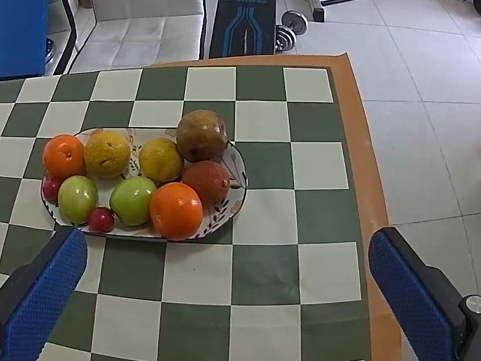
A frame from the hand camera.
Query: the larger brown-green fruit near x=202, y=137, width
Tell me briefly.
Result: Probably around 61 mm.
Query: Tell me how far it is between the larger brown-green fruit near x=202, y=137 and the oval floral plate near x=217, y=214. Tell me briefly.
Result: Just about 96 mm.
